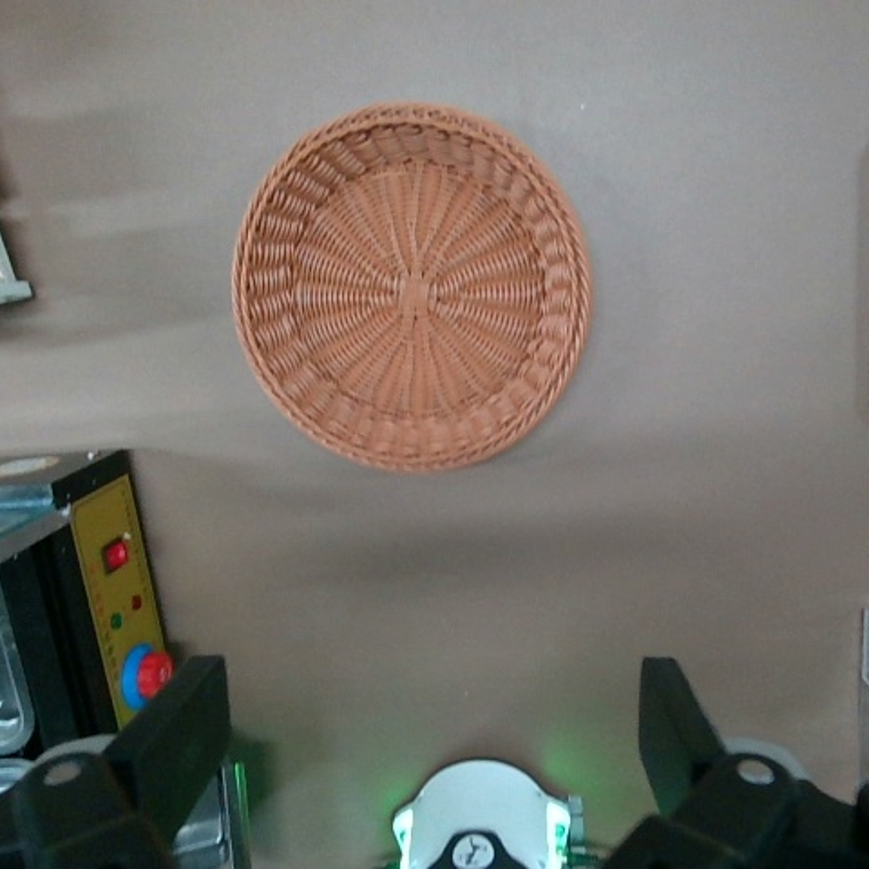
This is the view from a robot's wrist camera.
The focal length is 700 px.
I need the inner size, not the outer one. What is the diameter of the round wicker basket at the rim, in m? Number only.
0.277

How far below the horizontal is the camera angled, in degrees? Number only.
76

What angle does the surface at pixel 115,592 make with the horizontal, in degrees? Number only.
89

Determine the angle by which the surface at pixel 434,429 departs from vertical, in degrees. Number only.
50

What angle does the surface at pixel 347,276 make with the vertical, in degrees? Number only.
89

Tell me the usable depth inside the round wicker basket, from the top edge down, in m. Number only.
0.042

